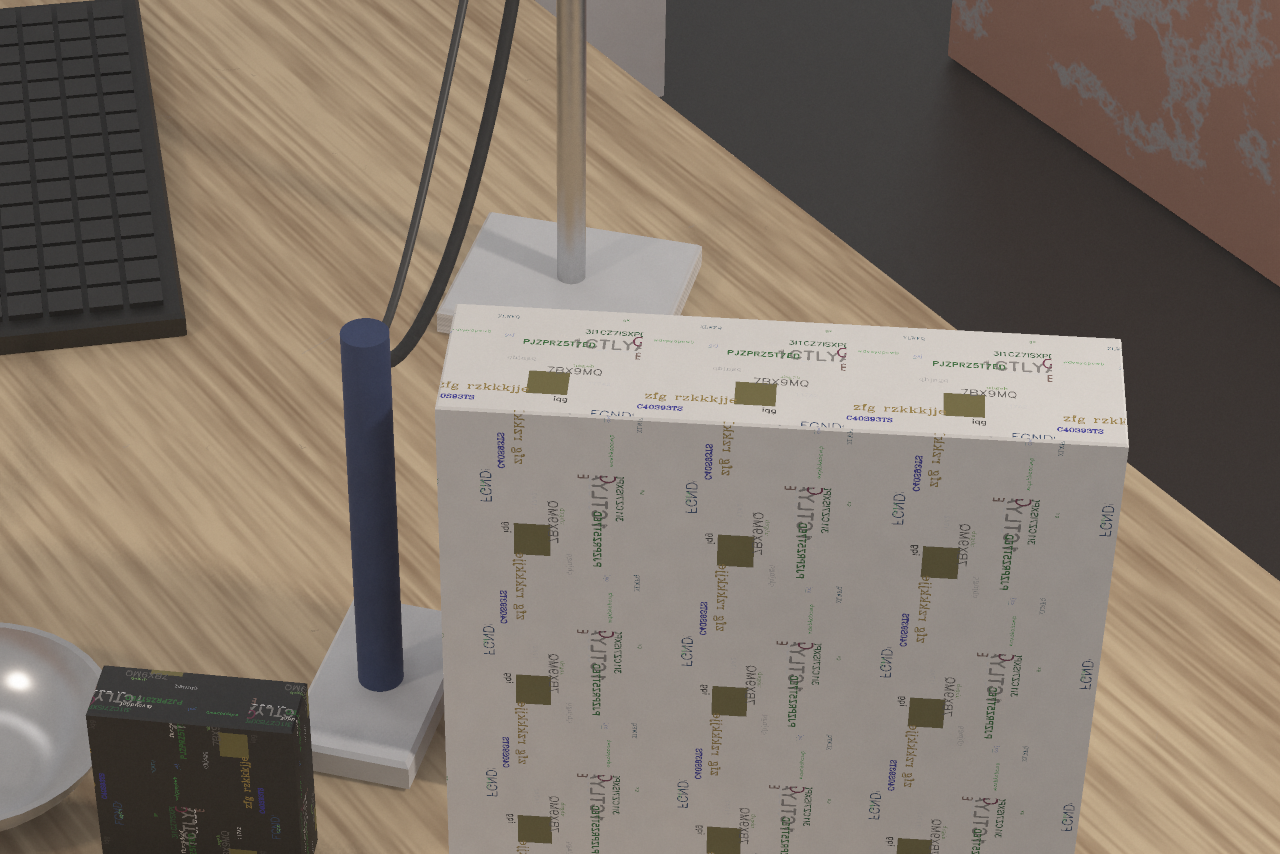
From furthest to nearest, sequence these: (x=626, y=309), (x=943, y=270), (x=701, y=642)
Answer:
(x=943, y=270) > (x=626, y=309) > (x=701, y=642)

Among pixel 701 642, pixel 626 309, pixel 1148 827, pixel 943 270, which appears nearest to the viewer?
pixel 701 642

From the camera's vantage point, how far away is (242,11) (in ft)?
5.945

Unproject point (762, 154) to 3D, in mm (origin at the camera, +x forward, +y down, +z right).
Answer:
(2929, -243, 109)

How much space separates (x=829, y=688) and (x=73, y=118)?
0.738 metres

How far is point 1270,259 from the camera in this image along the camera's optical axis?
9.090 feet

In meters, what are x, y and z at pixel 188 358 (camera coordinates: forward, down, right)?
(1.562, -0.033, -0.214)

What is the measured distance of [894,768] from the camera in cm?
111.5

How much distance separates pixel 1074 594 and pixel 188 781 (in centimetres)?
37.9

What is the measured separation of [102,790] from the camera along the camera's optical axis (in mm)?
1267

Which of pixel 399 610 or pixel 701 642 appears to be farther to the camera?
pixel 399 610

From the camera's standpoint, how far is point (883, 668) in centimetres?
108.7

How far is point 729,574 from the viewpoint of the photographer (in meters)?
1.067

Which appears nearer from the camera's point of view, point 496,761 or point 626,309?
point 496,761

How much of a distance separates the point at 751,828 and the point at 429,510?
1.236 ft

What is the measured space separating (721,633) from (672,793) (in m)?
0.076

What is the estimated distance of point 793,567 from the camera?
3.489ft

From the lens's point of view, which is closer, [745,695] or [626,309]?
[745,695]

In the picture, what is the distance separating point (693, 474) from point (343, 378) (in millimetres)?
260

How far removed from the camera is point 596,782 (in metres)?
1.129

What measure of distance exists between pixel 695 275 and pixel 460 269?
0.115m

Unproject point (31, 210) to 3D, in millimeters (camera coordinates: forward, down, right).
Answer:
(1627, -107, -301)

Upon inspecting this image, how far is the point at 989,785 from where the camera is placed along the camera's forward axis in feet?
3.664
